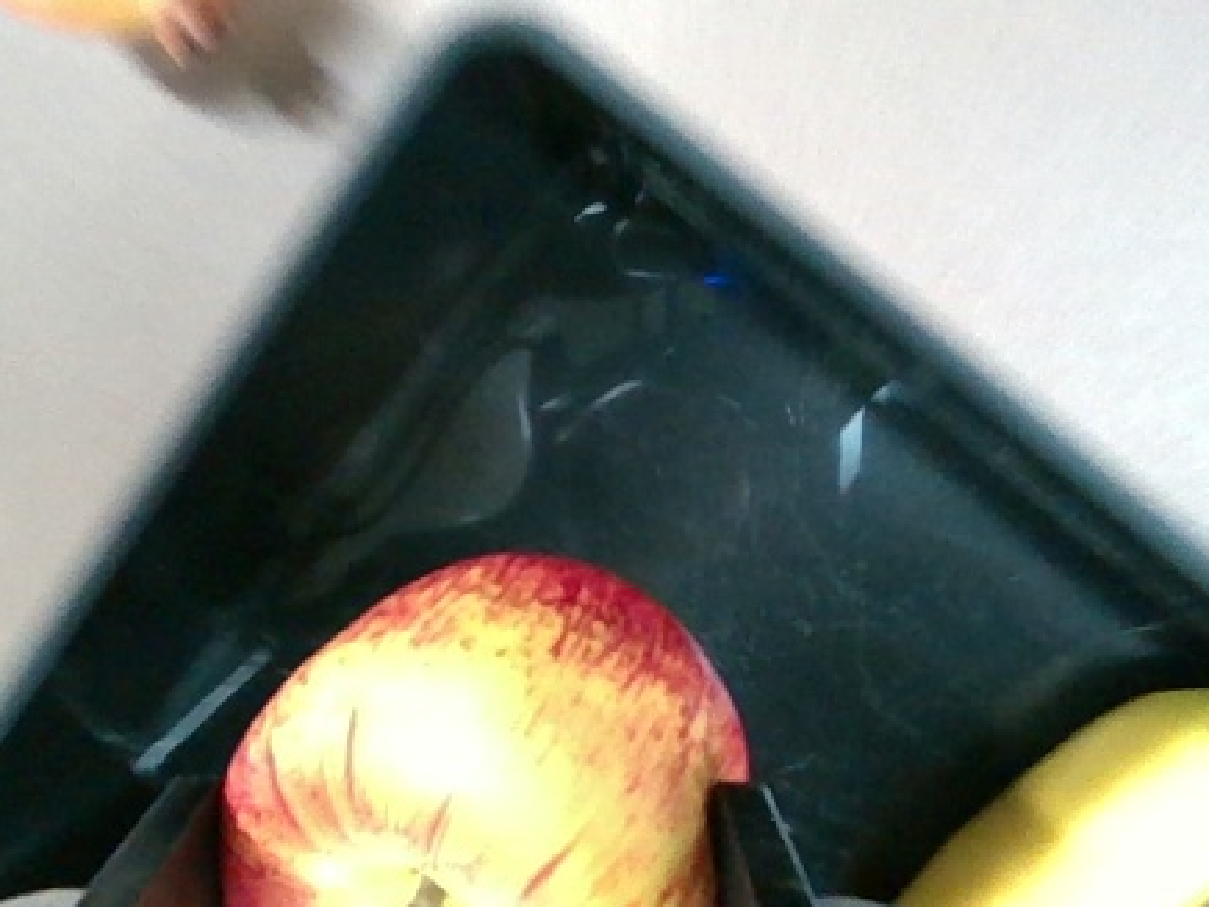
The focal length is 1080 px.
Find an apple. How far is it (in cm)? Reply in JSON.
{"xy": [472, 833], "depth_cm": 13.0}
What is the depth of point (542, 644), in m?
0.14
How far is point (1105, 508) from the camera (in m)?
0.17
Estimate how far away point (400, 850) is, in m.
0.13
